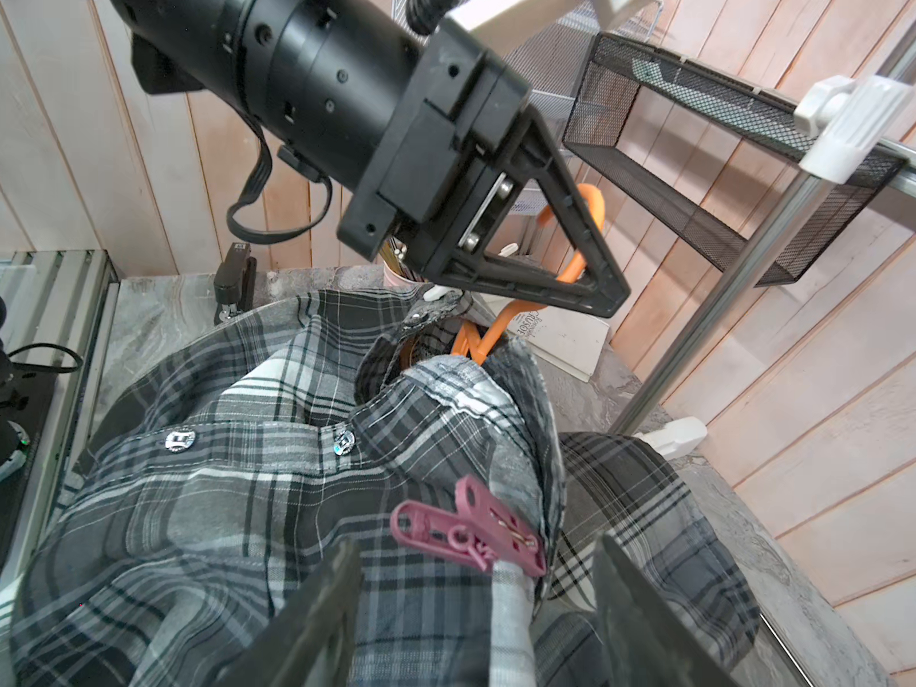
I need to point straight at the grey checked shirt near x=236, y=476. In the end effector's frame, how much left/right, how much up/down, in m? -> It's 0.116m left and 0.048m down in the gripper's frame.
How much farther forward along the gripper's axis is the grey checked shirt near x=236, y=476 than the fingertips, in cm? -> 7.2cm forward.
